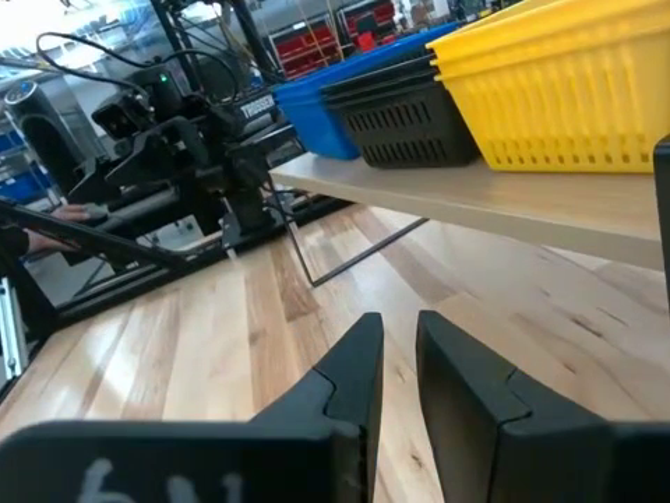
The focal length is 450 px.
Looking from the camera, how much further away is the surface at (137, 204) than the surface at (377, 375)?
Close to 1.100 metres.

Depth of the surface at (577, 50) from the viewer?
The depth is 0.168 metres.

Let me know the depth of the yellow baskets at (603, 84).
Maybe 0.168 metres.

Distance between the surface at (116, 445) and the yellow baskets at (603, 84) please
~0.196 metres

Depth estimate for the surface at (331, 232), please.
It's about 0.686 metres away.

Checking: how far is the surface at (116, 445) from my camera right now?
Approximately 0.035 metres.

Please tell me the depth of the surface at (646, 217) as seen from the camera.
I'd estimate 0.157 metres.

